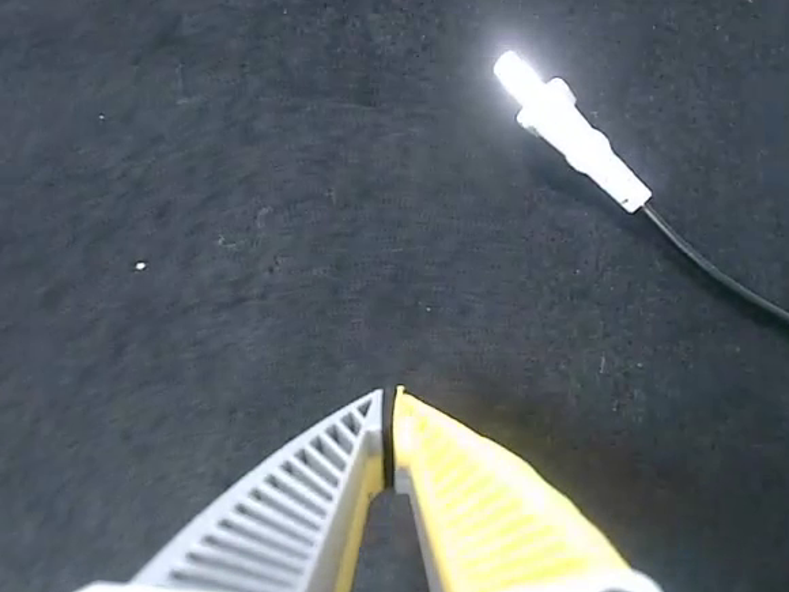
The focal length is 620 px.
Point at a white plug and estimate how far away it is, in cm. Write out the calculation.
Position in the image: (548, 114)
Edge pixels: (498, 59), (642, 203)
Size in the image = √((642 − 498)² + (203 − 59)²) = 204 px
Actual size ≈ 5.3 cm
Distance = focal length × actual size ÷ size in the image = 620 × 5.3 ÷ 204 = 16.1 cm
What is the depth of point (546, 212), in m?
0.168
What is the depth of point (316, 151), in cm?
17.7
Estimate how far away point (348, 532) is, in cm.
10.1
